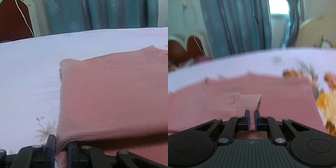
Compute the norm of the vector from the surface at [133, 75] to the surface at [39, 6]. That's roughly 1275 mm.
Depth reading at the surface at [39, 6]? The depth is 1269 mm.
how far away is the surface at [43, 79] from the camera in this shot 278 mm or so.
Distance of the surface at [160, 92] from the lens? The camera is 197 mm from the surface at [160, 92].
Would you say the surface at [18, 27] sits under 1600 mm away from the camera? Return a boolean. True
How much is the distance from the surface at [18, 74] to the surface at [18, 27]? It's about 1165 mm.
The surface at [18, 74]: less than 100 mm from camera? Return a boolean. False
